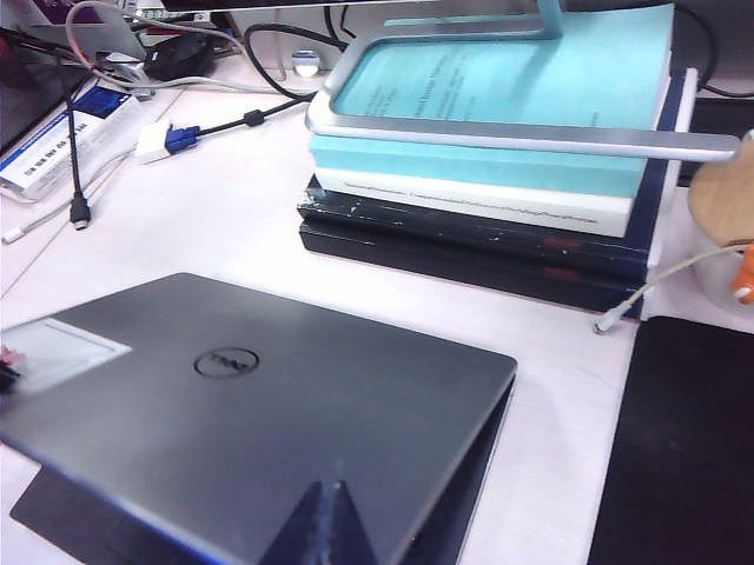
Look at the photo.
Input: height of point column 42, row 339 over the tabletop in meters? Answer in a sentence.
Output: Relative to the tabletop, the height of point column 42, row 339 is 0.119 m.
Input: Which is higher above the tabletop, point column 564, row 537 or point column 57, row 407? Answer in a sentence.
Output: Of point column 564, row 537 and point column 57, row 407, point column 57, row 407 is higher.
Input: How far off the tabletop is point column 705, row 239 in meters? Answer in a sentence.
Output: Relative to the tabletop, the height of point column 705, row 239 is 0.070 m.
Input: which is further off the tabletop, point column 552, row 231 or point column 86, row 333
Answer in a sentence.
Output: The one that's higher is point column 86, row 333.
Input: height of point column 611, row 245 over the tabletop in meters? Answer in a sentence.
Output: Measured up from the tabletop, point column 611, row 245 is at 0.045 m.
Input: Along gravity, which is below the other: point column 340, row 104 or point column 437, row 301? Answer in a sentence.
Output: The one that's lower is point column 437, row 301.
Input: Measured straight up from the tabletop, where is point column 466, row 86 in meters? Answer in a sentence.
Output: Measured up from the tabletop, point column 466, row 86 is at 0.097 m.
